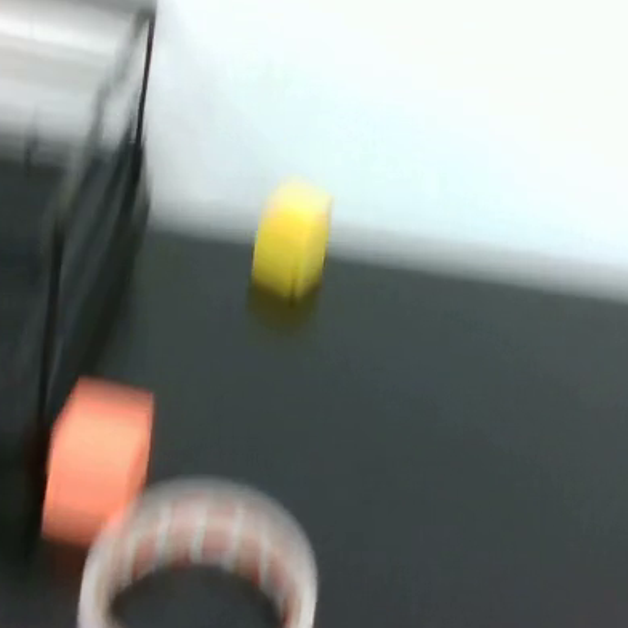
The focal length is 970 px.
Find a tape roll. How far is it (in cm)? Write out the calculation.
Location: (191, 523)
Edges: (90, 553), (313, 553)
Apparent size = 313 - 90 = 223 px
Physical size ≈ 10.4 cm
Depth = focal length · physical size / apparent size = 970 · 10.4 / 223 = 45.2 cm
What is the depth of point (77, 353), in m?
0.503
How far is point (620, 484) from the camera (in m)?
0.534
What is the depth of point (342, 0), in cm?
61.9
